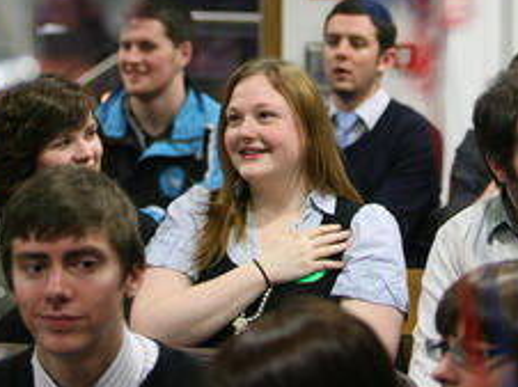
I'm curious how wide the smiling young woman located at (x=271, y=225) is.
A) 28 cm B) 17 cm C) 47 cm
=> C) 47 cm
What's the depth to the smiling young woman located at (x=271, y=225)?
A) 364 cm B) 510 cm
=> A) 364 cm
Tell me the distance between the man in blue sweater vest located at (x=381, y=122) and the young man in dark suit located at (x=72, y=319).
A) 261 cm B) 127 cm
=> B) 127 cm
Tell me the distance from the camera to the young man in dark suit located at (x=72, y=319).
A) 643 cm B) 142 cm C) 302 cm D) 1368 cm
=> C) 302 cm
